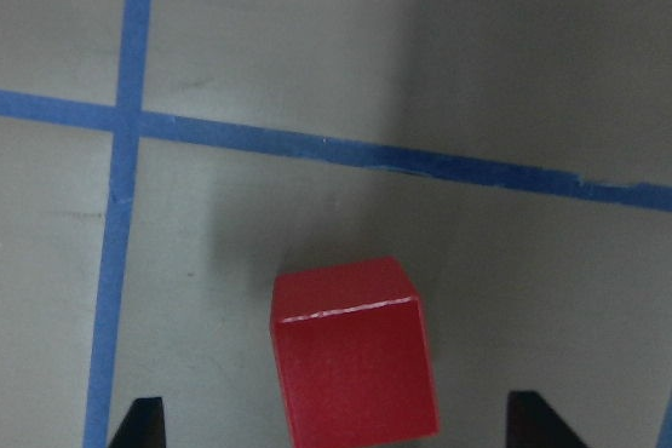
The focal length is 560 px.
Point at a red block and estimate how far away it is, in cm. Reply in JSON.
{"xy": [348, 323], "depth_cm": 17.7}
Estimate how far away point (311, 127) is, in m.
0.21
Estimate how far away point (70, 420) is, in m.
0.24
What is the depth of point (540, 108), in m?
0.21
